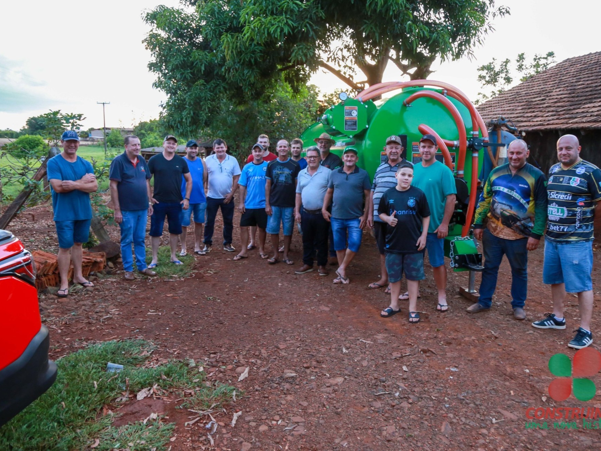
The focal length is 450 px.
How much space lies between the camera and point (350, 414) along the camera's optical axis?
124 inches

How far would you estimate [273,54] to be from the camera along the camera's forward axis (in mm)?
11015

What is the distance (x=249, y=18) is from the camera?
9.98 meters

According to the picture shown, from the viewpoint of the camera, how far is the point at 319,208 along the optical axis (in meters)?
6.19

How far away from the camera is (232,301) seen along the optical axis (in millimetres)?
5482

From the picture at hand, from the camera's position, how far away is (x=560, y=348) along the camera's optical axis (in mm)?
4122

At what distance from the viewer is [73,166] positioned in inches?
212

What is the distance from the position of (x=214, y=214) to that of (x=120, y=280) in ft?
7.13

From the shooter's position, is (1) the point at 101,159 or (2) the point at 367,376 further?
(1) the point at 101,159

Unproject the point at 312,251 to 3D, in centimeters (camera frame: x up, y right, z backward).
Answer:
(-37, 18, -661)

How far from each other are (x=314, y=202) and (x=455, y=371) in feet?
10.1

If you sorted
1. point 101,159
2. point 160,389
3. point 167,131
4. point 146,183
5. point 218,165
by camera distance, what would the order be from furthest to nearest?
point 167,131 > point 101,159 > point 218,165 > point 146,183 > point 160,389

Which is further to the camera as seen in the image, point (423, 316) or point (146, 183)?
point (146, 183)

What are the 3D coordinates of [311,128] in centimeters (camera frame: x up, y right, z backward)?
(180, 20, -845)

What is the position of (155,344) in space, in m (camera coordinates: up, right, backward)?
(-1.12, -1.35, -4.27)

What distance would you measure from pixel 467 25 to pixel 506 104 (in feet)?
14.2

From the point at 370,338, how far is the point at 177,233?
3656 millimetres

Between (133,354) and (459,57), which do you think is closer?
(133,354)

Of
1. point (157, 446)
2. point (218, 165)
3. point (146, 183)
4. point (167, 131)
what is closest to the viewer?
point (157, 446)

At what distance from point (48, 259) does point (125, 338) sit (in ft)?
6.75

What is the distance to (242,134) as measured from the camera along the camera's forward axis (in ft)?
49.0

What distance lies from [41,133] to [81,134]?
579mm

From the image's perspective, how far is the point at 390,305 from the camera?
5.04 meters
